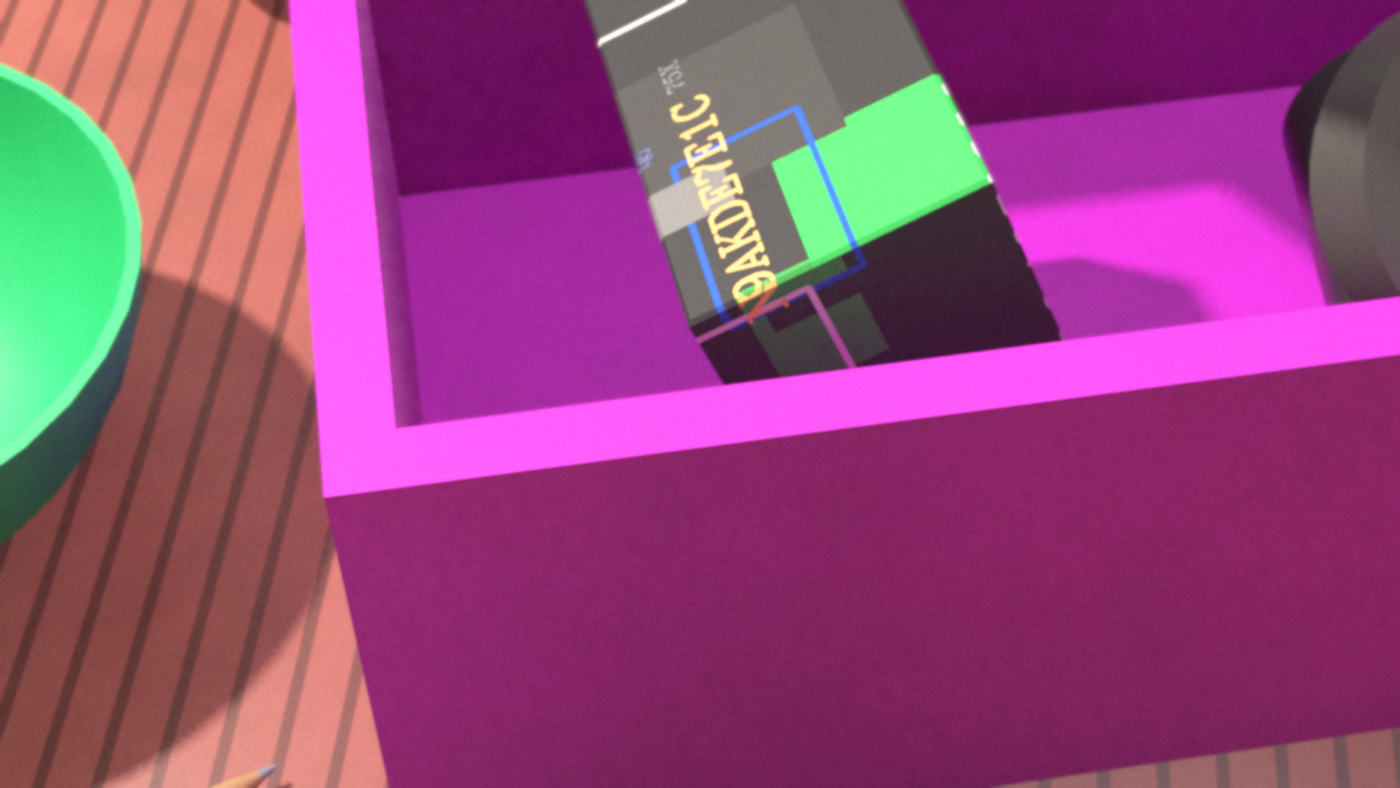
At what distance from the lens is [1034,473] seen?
41.7 cm

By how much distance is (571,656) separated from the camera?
0.437 m

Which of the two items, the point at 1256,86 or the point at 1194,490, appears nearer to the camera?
the point at 1194,490

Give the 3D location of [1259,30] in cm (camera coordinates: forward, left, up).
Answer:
(60.6, -13.9, 9.0)

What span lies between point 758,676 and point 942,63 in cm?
20.5

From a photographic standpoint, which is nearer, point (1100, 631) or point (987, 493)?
point (987, 493)

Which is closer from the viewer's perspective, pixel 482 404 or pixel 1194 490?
pixel 1194 490

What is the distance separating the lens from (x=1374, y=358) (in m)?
0.408

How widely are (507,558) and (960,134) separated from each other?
4.36 inches

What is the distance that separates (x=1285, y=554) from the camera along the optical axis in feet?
1.467

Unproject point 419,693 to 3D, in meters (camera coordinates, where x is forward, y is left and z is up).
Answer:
(0.438, 0.050, -0.054)

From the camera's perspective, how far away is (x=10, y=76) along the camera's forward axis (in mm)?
549

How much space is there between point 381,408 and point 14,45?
292 mm

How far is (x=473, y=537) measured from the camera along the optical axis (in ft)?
1.334

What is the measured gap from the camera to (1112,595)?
17.66 inches

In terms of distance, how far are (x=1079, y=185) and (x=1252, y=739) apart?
16.2cm

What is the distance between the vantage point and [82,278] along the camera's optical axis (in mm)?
555

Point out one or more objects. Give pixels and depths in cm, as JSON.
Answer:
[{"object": "box", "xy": [814, 186], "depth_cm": 44.3}]
